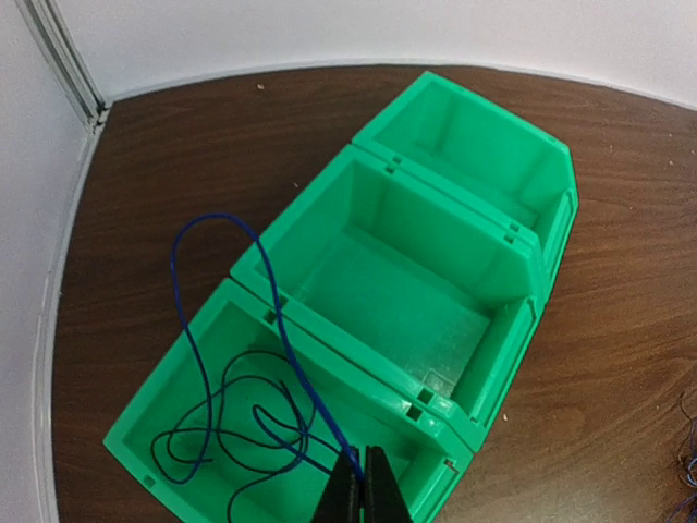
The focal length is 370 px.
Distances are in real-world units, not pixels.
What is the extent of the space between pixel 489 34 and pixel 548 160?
265mm

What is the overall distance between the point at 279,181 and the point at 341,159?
0.107 metres

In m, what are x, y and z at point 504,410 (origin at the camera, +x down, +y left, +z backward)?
(0.104, -0.111, -0.248)

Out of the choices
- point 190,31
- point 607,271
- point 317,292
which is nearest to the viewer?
point 317,292

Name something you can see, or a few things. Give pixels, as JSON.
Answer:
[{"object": "blue cable", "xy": [288, 347]}]

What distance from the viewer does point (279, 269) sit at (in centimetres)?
22.7

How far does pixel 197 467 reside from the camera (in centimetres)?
20.9

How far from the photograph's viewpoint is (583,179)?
0.354 metres

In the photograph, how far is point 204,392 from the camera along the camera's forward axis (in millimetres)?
219

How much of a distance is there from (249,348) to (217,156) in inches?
7.75

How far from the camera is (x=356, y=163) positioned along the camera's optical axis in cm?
23.7

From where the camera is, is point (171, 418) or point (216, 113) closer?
point (171, 418)

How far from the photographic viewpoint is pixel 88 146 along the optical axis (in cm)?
34.9

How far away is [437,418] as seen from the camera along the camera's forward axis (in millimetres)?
170

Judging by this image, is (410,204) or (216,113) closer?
(410,204)

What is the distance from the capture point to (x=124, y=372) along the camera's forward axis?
241 millimetres

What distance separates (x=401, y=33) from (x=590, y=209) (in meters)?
0.315

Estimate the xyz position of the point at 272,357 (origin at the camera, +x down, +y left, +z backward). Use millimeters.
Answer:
(60, 60, -251)
